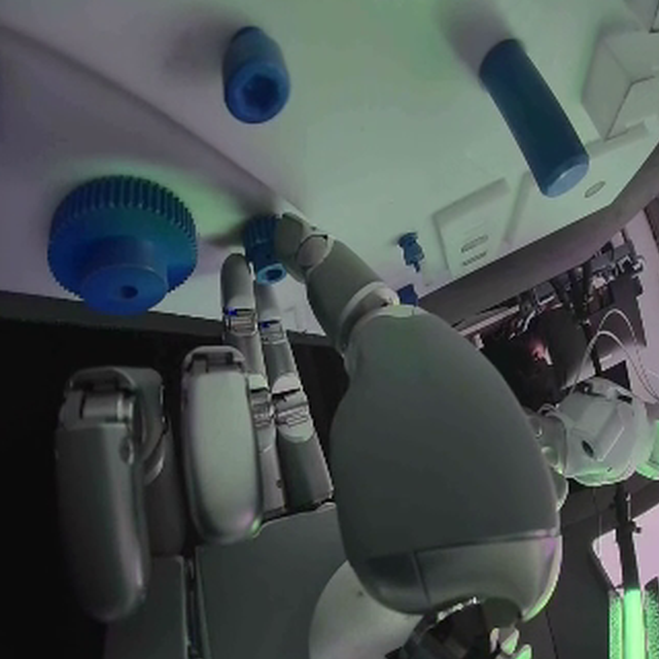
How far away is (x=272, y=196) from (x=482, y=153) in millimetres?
106

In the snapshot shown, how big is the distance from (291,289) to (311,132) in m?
0.12

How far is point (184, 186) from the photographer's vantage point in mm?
90

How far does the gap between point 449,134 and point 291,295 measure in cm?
14.0

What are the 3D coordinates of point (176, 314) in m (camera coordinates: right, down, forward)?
(-0.103, -0.009, 0.171)

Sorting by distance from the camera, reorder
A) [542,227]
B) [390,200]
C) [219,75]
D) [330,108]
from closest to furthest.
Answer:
[219,75]
[330,108]
[390,200]
[542,227]

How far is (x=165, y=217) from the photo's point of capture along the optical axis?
0.09 metres

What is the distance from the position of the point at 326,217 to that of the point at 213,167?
0.06 m

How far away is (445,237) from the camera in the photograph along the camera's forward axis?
0.594 ft

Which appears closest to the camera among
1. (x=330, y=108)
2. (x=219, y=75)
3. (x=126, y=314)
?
(x=219, y=75)

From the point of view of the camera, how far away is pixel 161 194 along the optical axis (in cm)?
8.5

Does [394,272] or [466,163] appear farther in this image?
[394,272]

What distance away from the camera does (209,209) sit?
0.10m

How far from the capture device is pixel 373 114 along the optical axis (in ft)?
0.26

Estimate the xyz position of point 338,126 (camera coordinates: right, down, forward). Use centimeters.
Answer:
(0.3, -5.2, 8.1)

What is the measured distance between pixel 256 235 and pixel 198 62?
0.235 feet

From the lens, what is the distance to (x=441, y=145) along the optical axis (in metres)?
0.10

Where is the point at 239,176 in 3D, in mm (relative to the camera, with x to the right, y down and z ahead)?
(-34, -46, 96)

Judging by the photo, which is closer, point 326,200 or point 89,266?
point 89,266

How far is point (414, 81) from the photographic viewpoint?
69mm

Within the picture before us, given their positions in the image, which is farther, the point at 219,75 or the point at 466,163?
the point at 466,163

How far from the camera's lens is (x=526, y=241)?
0.25 metres

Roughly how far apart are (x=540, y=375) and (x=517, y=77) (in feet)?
7.33
